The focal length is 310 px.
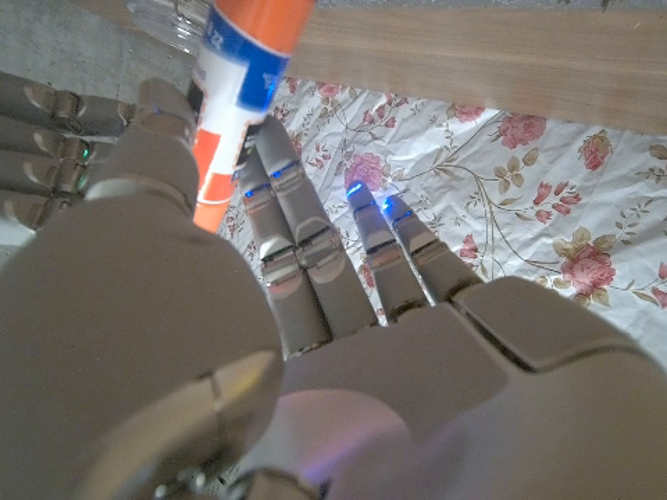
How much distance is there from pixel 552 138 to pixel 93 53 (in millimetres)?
916

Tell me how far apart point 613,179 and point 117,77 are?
97.7 centimetres

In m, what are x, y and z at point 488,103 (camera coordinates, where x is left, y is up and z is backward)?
(-0.230, 0.199, -0.451)

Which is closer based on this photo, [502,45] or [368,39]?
[502,45]

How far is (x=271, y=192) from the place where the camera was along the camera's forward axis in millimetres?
129

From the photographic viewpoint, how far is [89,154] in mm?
169

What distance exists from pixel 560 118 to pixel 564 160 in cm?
5.2

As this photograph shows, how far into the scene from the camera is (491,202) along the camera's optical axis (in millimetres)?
463

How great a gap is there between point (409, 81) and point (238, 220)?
0.54 meters

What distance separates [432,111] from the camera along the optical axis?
521 mm

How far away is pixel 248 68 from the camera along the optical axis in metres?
0.10

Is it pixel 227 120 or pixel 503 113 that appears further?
pixel 503 113

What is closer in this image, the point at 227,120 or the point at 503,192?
the point at 227,120

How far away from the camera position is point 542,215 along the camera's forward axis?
42.2 centimetres

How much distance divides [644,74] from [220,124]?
1.176 feet

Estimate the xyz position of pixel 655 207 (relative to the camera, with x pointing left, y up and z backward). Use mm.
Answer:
(-390, 47, -355)

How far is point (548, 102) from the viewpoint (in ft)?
1.24

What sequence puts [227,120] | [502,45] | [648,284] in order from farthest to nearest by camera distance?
[648,284] > [502,45] > [227,120]

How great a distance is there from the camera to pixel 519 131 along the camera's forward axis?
45.0cm

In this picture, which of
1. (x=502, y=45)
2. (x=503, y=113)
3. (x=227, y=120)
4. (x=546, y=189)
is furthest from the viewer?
(x=503, y=113)

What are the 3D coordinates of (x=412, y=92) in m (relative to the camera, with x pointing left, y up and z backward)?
(-0.132, 0.240, -0.514)

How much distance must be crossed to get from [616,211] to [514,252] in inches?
4.86

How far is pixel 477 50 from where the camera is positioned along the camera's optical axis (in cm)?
31.4
